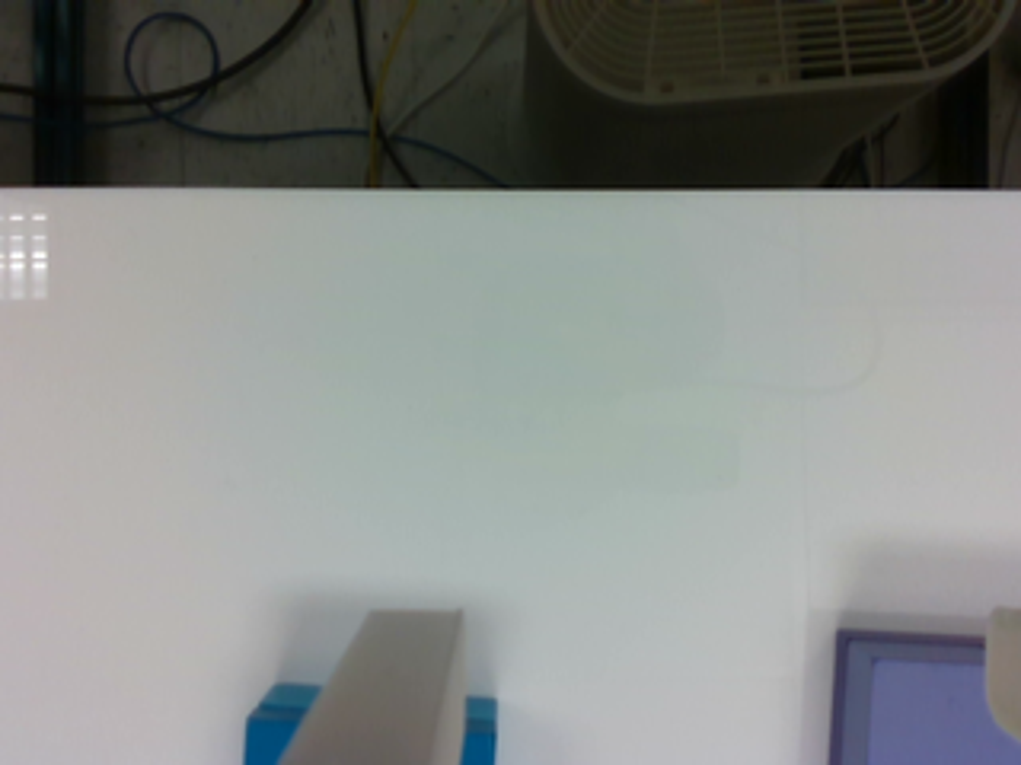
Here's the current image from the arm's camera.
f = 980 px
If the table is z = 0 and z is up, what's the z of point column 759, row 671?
0 millimetres
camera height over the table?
293 millimetres
